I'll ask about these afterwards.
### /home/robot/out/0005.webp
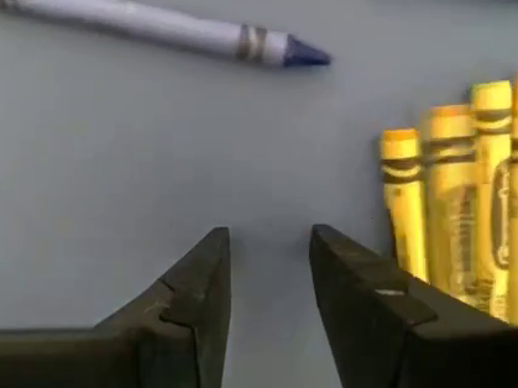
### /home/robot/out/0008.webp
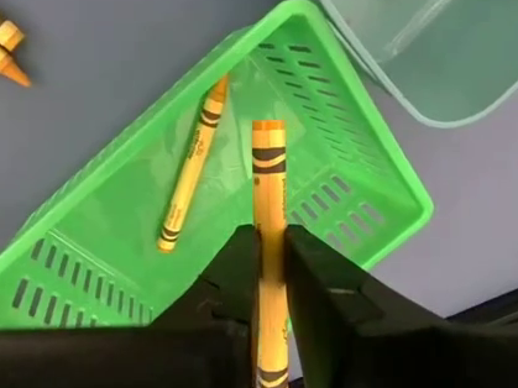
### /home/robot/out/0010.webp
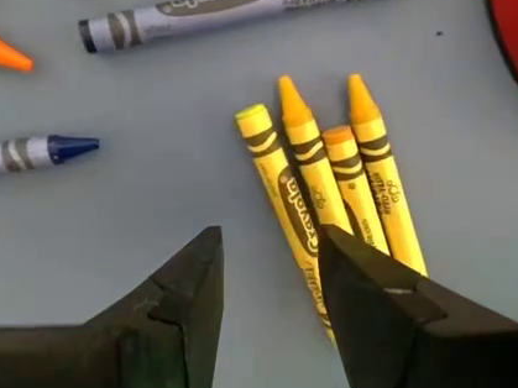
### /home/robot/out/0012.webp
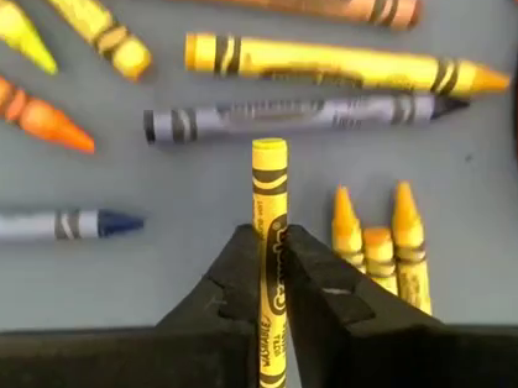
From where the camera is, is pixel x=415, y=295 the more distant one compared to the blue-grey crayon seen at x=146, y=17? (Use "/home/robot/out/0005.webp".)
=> No.
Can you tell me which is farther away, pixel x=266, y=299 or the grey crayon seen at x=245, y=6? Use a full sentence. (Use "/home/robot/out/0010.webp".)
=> Between pixel x=266, y=299 and the grey crayon seen at x=245, y=6, the object deeper in the scene is pixel x=266, y=299.
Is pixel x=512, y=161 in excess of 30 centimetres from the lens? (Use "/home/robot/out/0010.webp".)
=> No.
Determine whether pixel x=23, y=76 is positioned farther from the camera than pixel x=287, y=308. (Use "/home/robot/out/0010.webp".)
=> No.
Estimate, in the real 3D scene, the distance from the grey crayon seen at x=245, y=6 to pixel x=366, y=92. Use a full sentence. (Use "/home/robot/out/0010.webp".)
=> The distance separating the grey crayon seen at x=245, y=6 and pixel x=366, y=92 is roughly 4.0 centimetres.
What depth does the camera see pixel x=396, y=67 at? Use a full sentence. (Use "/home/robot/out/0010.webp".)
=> The distance between the lens and pixel x=396, y=67 is 11.6 centimetres.
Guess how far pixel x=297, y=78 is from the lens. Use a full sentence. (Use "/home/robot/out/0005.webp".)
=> In camera coordinates, pixel x=297, y=78 has a depth of 10.5 centimetres.
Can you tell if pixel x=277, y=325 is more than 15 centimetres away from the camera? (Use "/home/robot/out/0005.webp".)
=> No.
